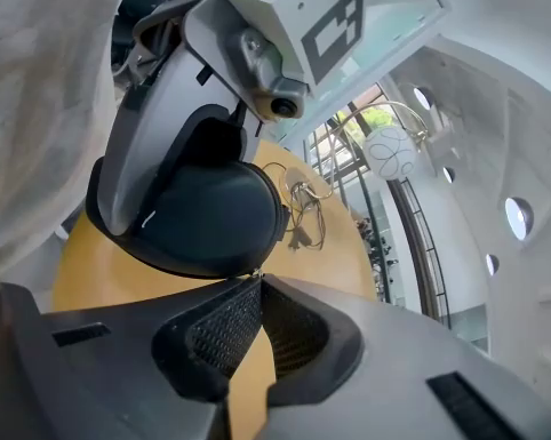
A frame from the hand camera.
[request] Say whether pixel [234, 172] sits closer to the lens than pixel [391, 249] does.
(1) No
(2) Yes
[reply] (2) Yes
[request] please estimate depth for pixel [205, 225]
(1) 2.4 cm
(2) 9.3 cm
(3) 4.7 cm
[reply] (2) 9.3 cm
[request] Guess how far pixel [396, 255] is from the lens.
(1) 972.3 cm
(2) 466.3 cm
[reply] (2) 466.3 cm
[request] How far would I have to move to get from pixel [205, 225] to pixel [306, 93] in a straight line?
(1) 11.4 cm
(2) 6.4 cm
[reply] (1) 11.4 cm
[request] Who's farther from the camera here, pixel [290, 33] or pixel [306, 93]?
(1) pixel [290, 33]
(2) pixel [306, 93]
[reply] (2) pixel [306, 93]
